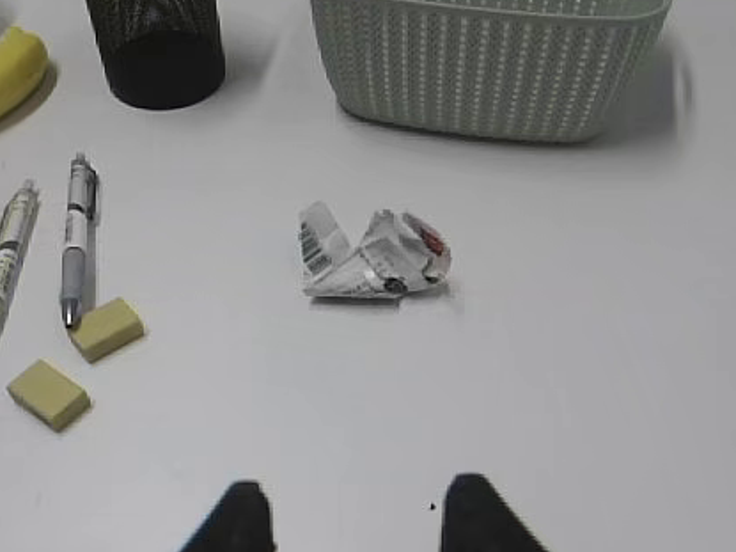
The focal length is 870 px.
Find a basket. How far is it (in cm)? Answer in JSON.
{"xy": [525, 57], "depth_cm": 46.2}
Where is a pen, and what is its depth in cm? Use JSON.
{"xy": [16, 226], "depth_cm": 46.1}
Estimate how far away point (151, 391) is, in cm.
40.5
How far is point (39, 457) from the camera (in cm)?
38.4
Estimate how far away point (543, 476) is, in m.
0.376
